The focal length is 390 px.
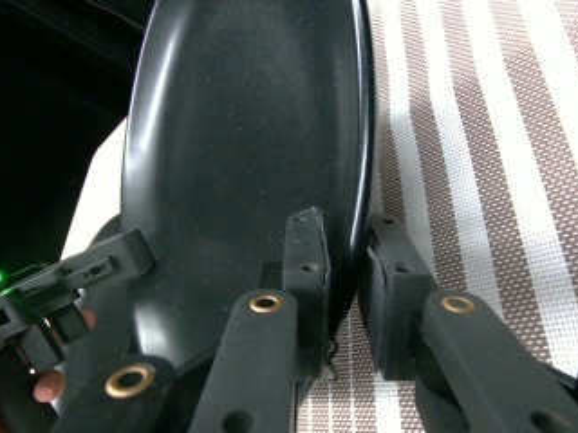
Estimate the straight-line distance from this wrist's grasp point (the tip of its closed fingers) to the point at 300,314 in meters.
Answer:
0.040

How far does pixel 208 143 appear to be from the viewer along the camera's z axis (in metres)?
0.211

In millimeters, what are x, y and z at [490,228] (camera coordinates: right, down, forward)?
(76, 4, 145)

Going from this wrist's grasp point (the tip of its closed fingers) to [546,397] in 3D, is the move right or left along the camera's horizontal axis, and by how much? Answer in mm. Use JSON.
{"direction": "right", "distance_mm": 19}

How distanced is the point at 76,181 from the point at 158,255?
4.876 ft

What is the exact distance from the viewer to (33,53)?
1.499 meters

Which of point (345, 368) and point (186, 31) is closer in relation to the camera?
point (345, 368)

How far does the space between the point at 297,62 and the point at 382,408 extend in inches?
5.64

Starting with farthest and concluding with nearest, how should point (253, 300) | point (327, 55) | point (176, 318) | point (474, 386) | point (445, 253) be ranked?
1. point (176, 318)
2. point (445, 253)
3. point (327, 55)
4. point (253, 300)
5. point (474, 386)

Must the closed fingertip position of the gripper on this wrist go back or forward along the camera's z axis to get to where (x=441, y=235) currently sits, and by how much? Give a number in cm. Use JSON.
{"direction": "forward", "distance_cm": 4.8}

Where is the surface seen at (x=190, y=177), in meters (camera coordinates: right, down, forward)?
(-0.054, -0.022, 0.220)

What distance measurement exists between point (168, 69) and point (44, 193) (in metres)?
1.401

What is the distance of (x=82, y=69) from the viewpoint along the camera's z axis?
1644mm

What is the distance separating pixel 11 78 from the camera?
1.417 metres

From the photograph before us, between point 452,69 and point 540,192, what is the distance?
0.078 metres

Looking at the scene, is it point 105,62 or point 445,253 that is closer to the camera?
point 445,253

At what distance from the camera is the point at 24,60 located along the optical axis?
1470 millimetres

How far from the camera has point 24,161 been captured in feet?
4.521

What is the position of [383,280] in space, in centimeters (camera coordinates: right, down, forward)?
(1.8, 1.2, 7.5)

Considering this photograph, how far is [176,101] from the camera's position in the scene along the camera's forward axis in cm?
23.4

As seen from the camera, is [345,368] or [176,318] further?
[176,318]

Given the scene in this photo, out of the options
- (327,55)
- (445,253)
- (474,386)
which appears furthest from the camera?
(445,253)

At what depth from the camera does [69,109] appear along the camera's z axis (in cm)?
156.7

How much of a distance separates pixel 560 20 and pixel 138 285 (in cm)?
24.3

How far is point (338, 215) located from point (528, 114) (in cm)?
9.8

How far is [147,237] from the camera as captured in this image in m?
0.236

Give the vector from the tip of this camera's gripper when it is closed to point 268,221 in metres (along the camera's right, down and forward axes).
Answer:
(-0.022, -0.005, 0.055)
